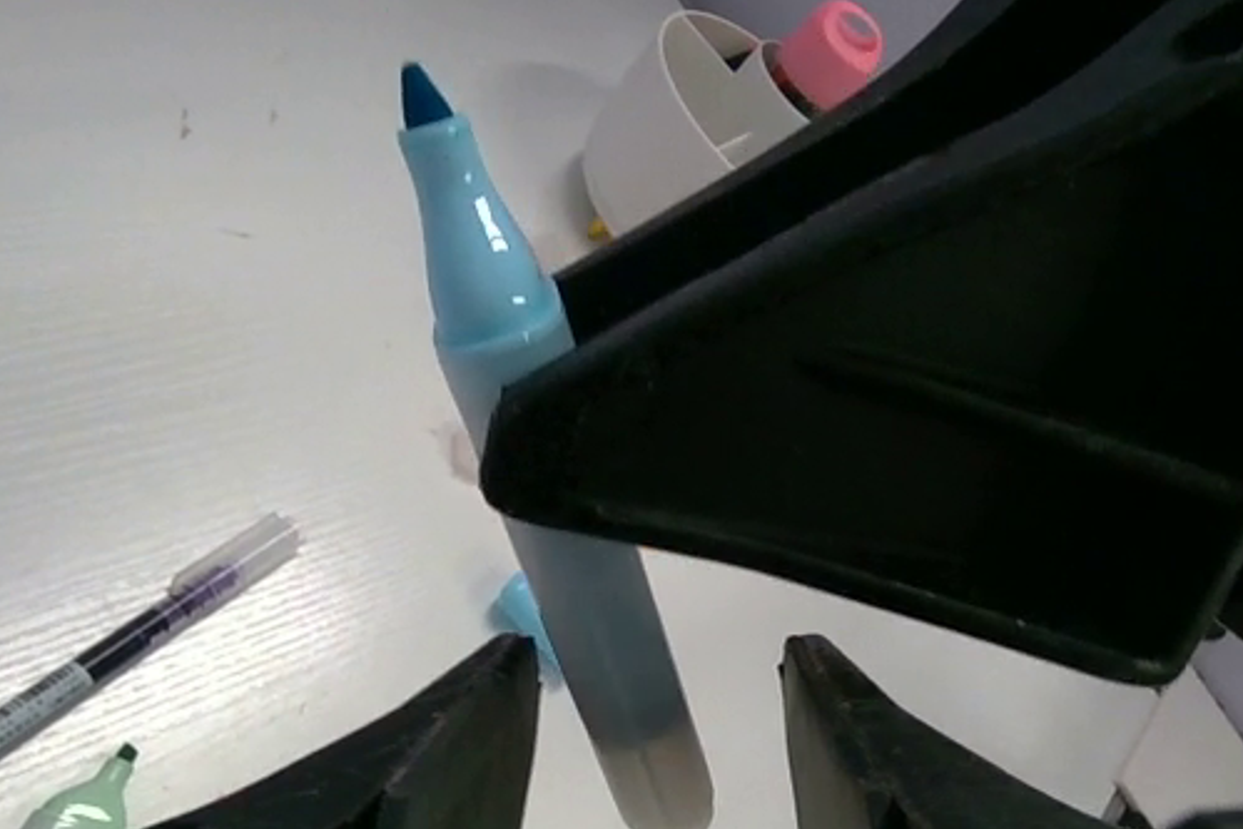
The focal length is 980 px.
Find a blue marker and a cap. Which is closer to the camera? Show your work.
Blue marker: pixel (501, 329), depth ≈ 9.8 cm
Cap: pixel (828, 58), depth ≈ 47.4 cm
Depths: 9.8 < 47.4
Closer to the camera: blue marker
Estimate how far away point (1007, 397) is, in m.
0.098
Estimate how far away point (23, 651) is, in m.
0.270
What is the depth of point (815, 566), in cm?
10.6
